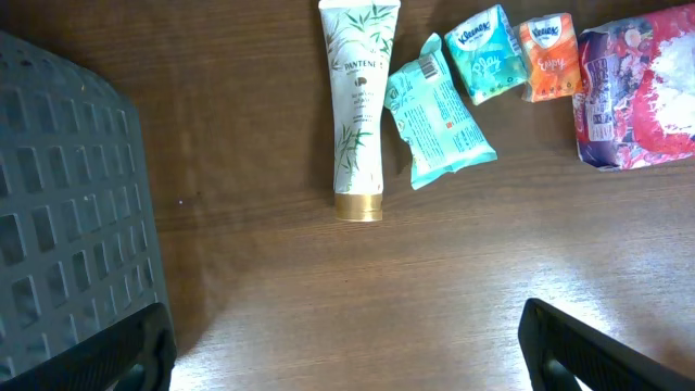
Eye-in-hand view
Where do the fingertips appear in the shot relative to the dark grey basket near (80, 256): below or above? Below
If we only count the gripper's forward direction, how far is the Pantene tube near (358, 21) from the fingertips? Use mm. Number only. 296
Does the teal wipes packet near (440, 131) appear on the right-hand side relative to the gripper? Yep
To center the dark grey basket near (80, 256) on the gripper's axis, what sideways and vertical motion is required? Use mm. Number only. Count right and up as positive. [-186, -73]
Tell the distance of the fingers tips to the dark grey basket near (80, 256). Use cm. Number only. 23.8
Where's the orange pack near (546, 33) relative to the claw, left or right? right
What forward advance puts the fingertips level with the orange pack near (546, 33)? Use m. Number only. 0.291
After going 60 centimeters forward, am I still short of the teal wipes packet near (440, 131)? Nope
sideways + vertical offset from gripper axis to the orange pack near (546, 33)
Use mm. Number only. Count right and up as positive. [186, 65]
